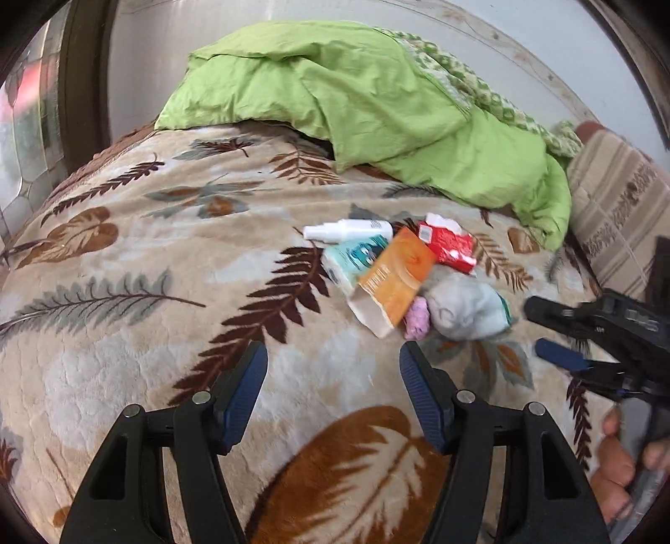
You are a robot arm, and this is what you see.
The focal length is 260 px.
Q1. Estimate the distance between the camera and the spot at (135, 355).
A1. 13.6 centimeters

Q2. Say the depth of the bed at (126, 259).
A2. 18.9 centimeters

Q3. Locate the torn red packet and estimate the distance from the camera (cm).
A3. (450, 245), 32.6 centimeters

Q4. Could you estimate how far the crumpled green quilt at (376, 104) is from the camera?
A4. 36.9 centimeters

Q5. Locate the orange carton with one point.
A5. (395, 280)

